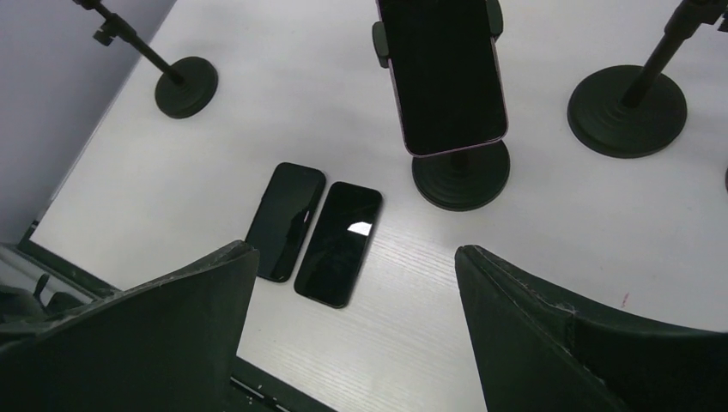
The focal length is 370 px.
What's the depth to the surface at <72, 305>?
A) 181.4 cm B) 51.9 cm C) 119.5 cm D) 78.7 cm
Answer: B)
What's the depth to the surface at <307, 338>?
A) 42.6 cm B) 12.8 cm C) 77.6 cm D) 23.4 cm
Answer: A)
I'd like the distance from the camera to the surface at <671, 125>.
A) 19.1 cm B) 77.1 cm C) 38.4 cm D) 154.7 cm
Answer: C)
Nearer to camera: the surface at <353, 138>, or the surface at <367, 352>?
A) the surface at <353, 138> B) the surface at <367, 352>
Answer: B)
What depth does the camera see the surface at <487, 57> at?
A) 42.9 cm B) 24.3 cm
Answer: B)
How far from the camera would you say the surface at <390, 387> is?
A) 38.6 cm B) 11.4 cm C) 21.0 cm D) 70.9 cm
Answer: A)
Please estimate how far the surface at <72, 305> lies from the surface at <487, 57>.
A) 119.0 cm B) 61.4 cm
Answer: B)
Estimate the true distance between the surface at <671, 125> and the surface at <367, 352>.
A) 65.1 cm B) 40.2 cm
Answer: B)
